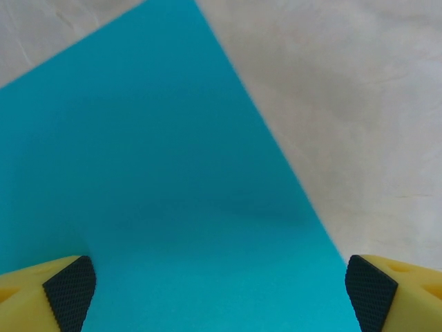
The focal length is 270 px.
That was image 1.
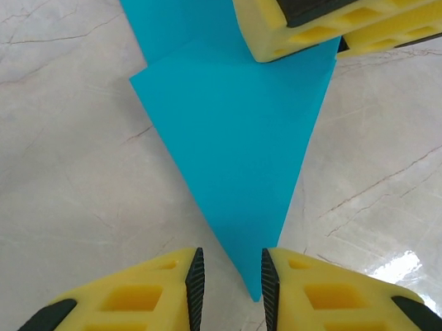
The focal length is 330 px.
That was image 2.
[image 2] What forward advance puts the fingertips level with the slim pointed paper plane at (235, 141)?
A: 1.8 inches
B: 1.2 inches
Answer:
A: 1.8 inches
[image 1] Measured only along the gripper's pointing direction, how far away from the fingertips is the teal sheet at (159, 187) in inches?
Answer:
0.5 inches
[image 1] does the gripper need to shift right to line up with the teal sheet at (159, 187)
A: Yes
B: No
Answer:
B: No
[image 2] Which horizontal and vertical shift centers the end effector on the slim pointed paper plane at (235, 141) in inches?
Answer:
Right by 0.1 inches; up by 0.7 inches
